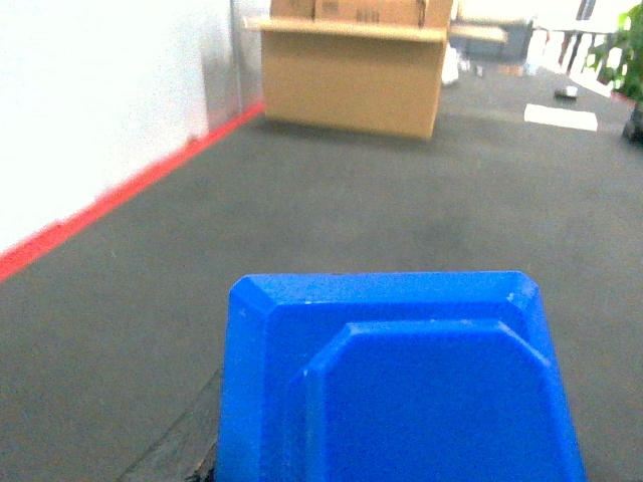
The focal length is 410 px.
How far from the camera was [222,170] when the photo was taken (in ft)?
2.752

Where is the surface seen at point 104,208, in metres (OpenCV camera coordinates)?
(-0.384, -0.073, 0.687)

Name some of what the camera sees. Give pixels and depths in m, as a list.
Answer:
- white wall [91, 100]: 0.658 m

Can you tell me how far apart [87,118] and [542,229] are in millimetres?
772

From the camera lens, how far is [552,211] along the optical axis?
2.449ft

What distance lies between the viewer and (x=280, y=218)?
0.675 m

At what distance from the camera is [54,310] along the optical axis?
18.30 inches

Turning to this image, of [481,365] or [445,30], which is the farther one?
[445,30]

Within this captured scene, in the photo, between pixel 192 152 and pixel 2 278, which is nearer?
pixel 2 278

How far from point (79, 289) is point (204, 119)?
63.1 centimetres

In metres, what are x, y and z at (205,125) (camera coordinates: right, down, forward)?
(-0.316, -0.317, 1.017)

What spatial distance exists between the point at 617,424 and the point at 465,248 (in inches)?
12.01

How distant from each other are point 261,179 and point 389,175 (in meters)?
0.264

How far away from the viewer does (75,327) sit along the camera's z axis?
44.3 cm

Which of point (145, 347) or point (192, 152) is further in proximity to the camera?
point (192, 152)

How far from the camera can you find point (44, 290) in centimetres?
49.4

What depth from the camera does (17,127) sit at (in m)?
0.540

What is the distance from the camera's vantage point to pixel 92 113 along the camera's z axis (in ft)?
2.173
